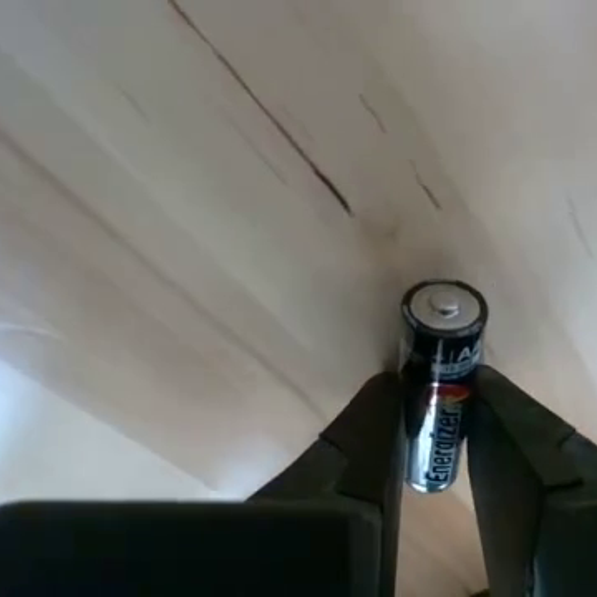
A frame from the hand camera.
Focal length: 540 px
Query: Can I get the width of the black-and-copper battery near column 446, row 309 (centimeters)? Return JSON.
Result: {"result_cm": 1}
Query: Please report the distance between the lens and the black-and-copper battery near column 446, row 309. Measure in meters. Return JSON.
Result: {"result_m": 0.09}
